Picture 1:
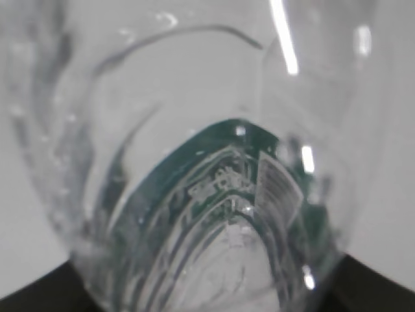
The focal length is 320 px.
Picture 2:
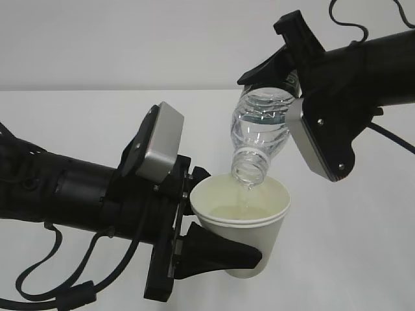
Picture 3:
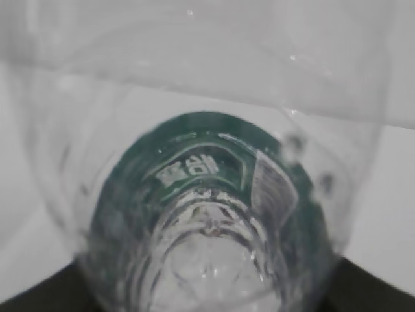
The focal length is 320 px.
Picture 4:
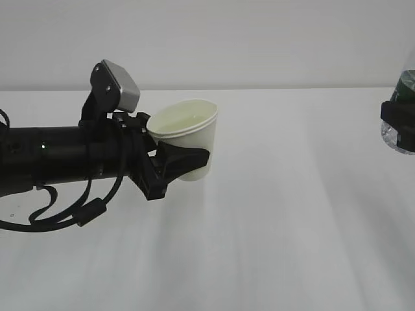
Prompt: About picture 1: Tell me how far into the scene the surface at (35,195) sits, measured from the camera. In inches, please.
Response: The surface at (35,195) lies at roughly 13.4 inches from the camera.

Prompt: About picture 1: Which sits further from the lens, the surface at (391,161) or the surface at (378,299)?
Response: Depth comparison of the surface at (378,299) and the surface at (391,161): the farther is the surface at (391,161).

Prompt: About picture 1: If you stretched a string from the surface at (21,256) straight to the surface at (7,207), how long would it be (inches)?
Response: Measured in 3D, the distance from the surface at (21,256) to the surface at (7,207) is 2.7 inches.

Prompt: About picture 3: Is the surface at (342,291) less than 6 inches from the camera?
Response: yes

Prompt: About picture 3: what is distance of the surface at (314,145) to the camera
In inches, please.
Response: The image puts the surface at (314,145) at a depth of 19.0 inches.

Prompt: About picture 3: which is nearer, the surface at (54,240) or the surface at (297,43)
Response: Measured from the camera, the closer of the surface at (54,240) and the surface at (297,43) is the surface at (54,240).

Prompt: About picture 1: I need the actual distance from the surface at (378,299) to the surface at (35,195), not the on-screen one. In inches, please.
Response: Taking depth into account, the surface at (378,299) and the surface at (35,195) are 14.0 inches apart.

